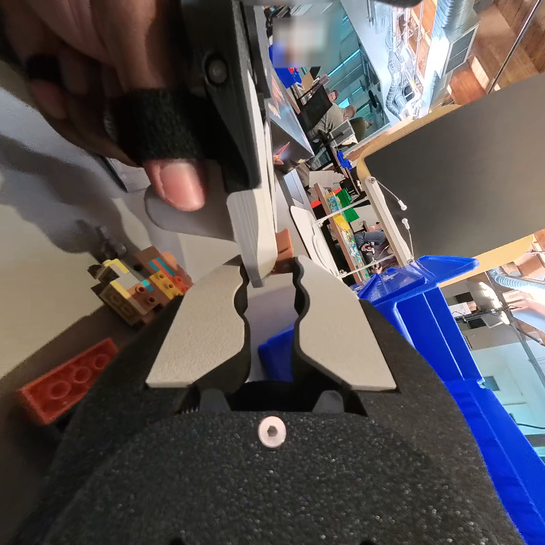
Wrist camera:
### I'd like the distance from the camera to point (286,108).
around 46.3 cm

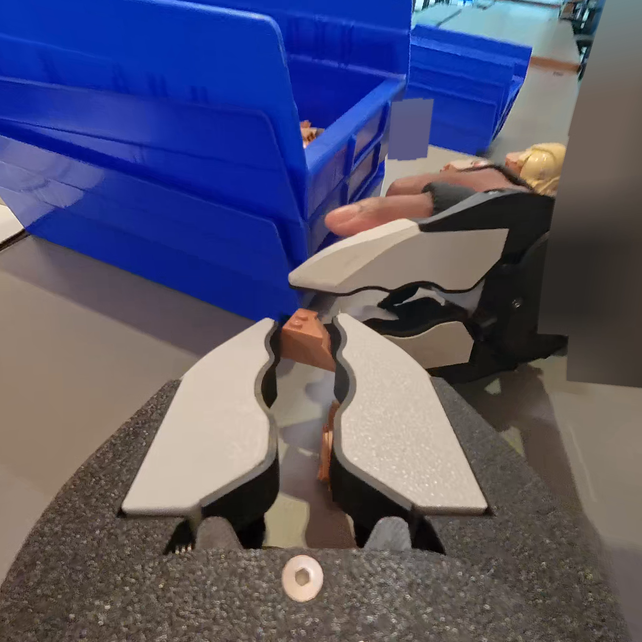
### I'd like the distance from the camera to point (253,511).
around 7.1 cm

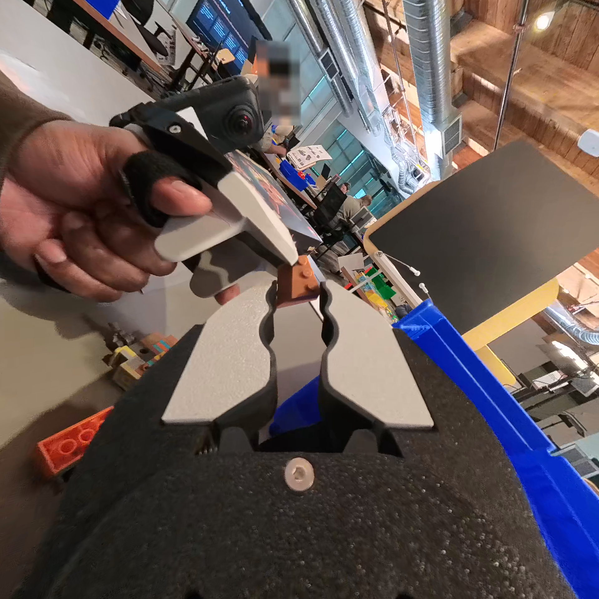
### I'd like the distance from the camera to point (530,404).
around 386.5 cm

